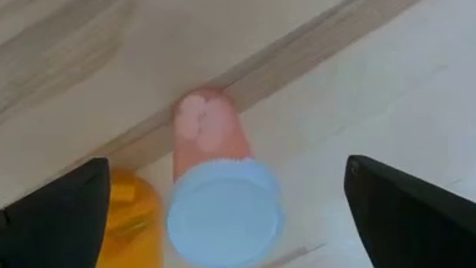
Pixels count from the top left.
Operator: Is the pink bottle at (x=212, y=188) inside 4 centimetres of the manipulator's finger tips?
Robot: Yes.
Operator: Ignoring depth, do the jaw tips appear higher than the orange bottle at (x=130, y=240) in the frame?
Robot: Yes.
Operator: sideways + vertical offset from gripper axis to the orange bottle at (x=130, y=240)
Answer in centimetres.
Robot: Left 3.0 centimetres, then down 3.2 centimetres.
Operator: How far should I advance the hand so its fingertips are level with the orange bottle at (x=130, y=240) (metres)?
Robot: 0.013 metres.
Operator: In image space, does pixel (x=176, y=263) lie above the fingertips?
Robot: No.
